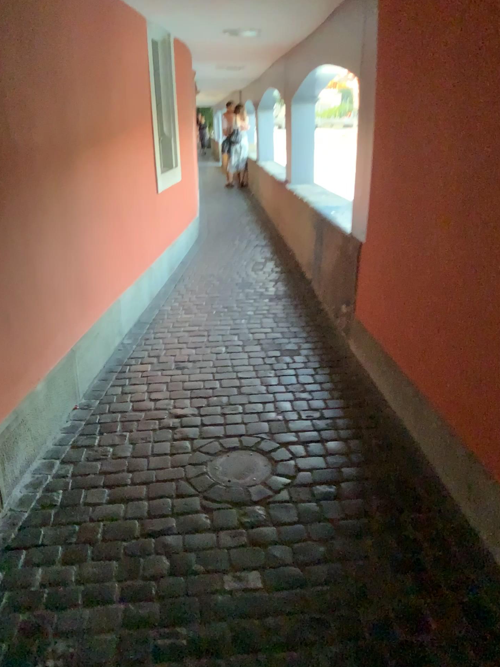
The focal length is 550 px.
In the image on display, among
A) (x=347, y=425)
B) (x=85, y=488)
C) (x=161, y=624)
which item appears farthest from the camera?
(x=347, y=425)

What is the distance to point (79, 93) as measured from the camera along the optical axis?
107 inches

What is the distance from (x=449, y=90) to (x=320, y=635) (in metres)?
1.80

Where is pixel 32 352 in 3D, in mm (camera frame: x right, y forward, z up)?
(-868, 2217, -76)

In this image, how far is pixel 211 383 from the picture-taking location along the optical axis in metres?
2.91

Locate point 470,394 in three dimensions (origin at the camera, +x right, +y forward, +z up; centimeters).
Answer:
(75, 190, -21)

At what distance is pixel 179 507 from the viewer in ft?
6.55

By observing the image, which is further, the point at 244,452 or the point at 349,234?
the point at 349,234

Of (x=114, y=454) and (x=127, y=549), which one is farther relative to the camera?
(x=114, y=454)

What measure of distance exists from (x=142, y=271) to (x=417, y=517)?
274cm

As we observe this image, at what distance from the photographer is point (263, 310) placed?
3.96 m

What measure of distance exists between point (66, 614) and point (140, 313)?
2.52 metres

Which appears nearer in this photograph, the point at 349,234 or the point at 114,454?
the point at 114,454

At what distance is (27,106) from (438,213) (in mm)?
1635

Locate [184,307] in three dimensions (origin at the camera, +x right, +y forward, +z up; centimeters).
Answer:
(-47, 403, 19)

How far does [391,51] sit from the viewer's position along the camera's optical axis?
8.24 ft

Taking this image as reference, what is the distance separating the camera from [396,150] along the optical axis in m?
2.51

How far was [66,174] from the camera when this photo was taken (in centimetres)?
256

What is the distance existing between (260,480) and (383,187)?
1528mm

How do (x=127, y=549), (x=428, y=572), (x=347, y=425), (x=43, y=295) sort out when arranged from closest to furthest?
(x=428, y=572)
(x=127, y=549)
(x=43, y=295)
(x=347, y=425)

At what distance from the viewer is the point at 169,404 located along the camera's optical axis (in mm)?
2707

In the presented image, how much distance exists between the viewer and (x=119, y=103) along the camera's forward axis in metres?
3.40

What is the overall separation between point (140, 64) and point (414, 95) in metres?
2.39
